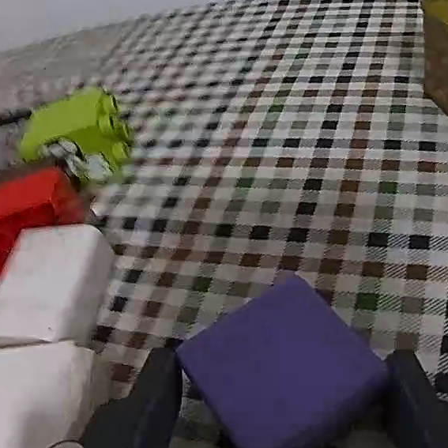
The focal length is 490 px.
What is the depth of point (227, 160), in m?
0.197
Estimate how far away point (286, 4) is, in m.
0.291
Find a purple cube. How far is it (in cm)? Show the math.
Location: (280, 366)
Endpoints: (219, 418), (349, 327)
Size in pixels = √((349 - 219)² + (418 - 327)²) = 159 px
Physical size ≈ 3.7 cm
Depth = focal length · physical size / size in pixels = 490 · 3.7 / 159 = 11.4 cm
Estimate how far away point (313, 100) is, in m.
0.213
